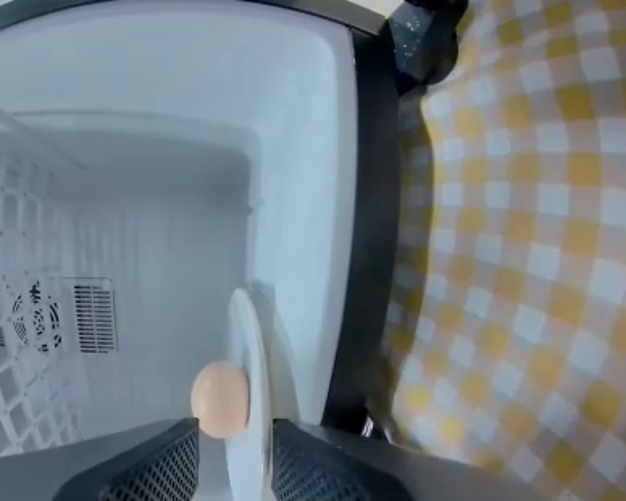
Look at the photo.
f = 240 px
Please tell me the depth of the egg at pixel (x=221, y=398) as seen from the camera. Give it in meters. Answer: 0.120 meters
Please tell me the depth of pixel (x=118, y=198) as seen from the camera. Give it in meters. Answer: 0.214 meters
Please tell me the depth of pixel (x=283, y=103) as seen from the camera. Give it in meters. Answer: 0.126 meters
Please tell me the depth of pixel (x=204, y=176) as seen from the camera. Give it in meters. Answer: 0.231 meters
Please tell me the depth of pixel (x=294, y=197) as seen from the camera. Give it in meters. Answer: 0.120 meters
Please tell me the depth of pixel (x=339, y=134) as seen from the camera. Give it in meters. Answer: 0.090 meters
